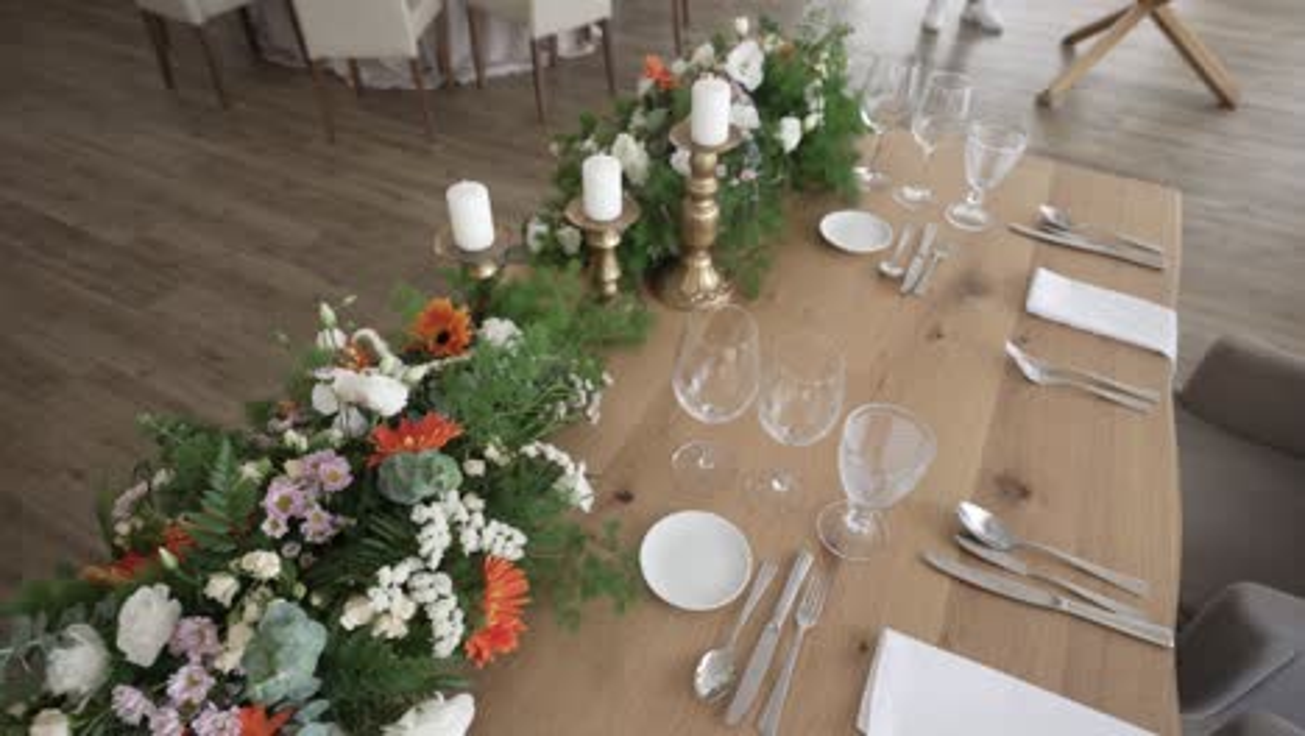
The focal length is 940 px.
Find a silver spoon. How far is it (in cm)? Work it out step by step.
Location: (1013, 542)
Edges: (957, 514), (1147, 589)
Size in pixels = √((1147 − 957)² + (589 − 514)²) = 204 px
Physical size ≈ 19.3 cm
Depth = focal length × physical size ÷ size in pixels = 940 × 19.3 ÷ 204 = 88.9 cm
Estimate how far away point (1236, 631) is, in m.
0.94
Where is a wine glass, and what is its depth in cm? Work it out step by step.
Location: (715, 388)
Edges: (698, 489), (726, 305)
Size in pixels = √((726 − 698)² + (489 − 305)²) = 186 px
Physical size ≈ 18.5 cm
Depth = focal length × physical size ÷ size in pixels = 940 × 18.5 ÷ 186 = 93.5 cm
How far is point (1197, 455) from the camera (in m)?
1.28
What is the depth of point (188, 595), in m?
0.71
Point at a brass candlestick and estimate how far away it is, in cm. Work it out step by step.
Location: (698, 230)
Edges: (687, 121), (692, 308)
Size in pixels = √((692 − 687)² + (308 − 121)²) = 187 px
Physical size ≈ 22.7 cm
Depth = focal length × physical size ÷ size in pixels = 940 × 22.7 ÷ 187 = 114.1 cm
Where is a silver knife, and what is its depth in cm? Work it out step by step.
Location: (1052, 600)
Edges: (924, 556), (1172, 639)
Size in pixels = √((1172 − 924)² + (639 − 556)²) = 262 px
Physical size ≈ 23.2 cm
Depth = focal length × physical size ÷ size in pixels = 940 × 23.2 ÷ 262 = 83.2 cm
